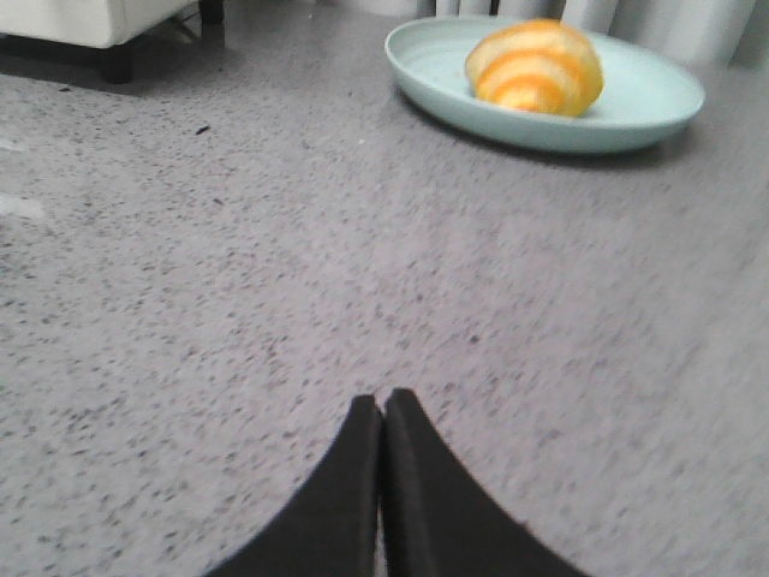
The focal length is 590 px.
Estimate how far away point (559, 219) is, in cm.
28.3
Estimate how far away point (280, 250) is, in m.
0.24
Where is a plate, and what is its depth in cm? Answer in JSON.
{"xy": [650, 96], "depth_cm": 40.6}
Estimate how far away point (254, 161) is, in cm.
29.3
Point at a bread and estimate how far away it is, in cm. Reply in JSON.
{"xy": [537, 65], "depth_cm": 33.8}
